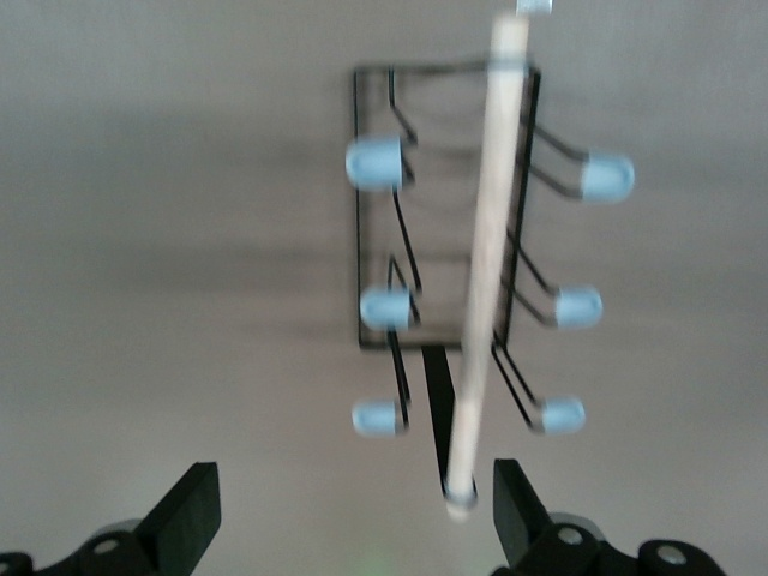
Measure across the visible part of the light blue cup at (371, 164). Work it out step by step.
Physical span ~ 2.4 cm
Endpoints: (346, 165), (401, 163)
Span in the image = sqrt((401 - 346)**2 + (165 - 163)**2) = 55 px
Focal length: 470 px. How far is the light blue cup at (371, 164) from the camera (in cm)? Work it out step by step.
Depth = focal length * physical span / span in the image = 470 * 2.4 / 55 = 20.5 cm
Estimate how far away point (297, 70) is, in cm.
32.4
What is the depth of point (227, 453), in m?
0.468
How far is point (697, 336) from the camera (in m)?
0.420
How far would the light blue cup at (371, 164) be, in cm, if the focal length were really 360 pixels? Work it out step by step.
Depth = focal length * physical span / span in the image = 360 * 2.4 / 55 = 15.7 cm
